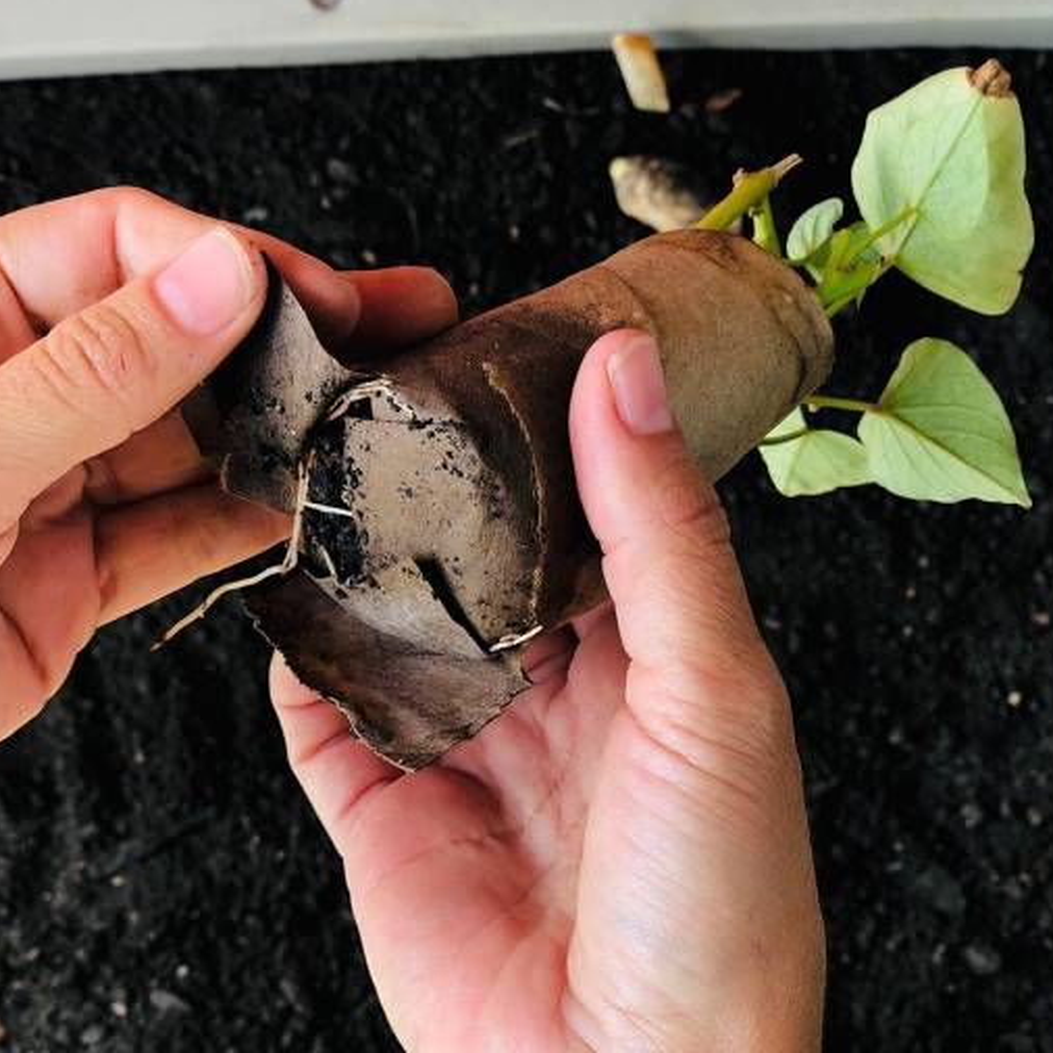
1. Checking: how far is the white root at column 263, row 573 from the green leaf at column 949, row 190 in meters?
~0.131 m
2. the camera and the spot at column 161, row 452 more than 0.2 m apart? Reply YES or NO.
YES
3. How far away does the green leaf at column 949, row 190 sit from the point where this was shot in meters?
~0.361 m
